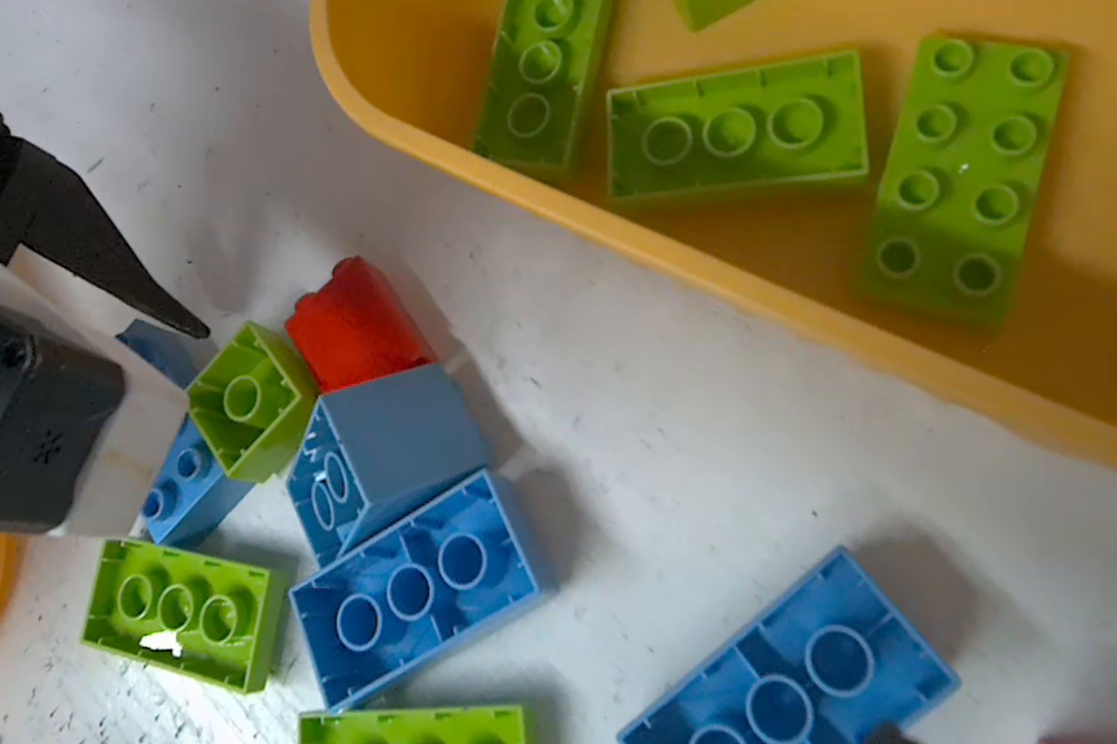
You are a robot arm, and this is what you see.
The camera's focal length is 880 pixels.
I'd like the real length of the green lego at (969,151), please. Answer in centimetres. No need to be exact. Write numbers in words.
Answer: six centimetres
